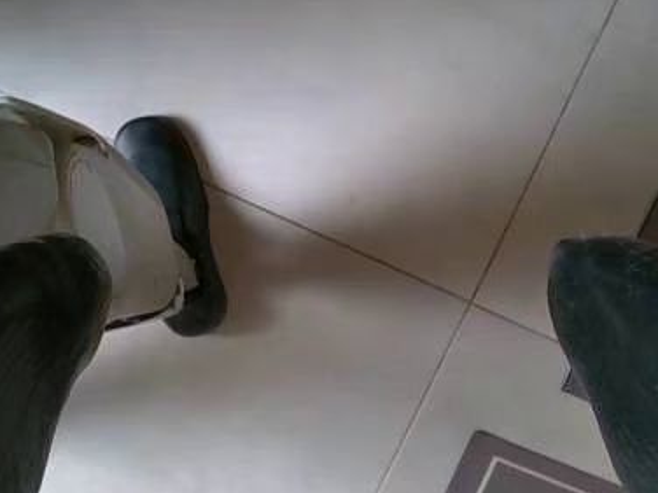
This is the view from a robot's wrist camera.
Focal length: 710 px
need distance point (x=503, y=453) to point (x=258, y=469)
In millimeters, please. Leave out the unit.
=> 220
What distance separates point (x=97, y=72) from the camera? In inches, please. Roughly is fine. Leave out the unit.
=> 23
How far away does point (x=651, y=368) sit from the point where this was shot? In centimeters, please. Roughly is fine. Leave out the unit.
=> 8
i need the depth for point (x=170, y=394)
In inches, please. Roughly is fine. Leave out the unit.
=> 25
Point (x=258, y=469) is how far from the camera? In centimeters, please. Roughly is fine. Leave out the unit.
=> 66
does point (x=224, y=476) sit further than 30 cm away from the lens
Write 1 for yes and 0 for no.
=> 1
